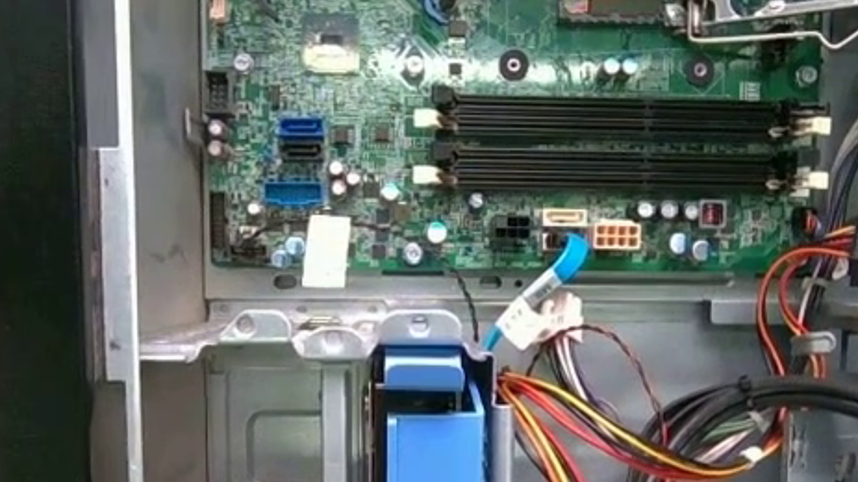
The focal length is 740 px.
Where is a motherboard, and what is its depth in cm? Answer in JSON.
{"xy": [567, 99], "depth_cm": 28.8}
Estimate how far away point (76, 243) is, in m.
0.14
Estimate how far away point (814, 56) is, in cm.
29.4
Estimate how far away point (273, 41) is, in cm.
28.4
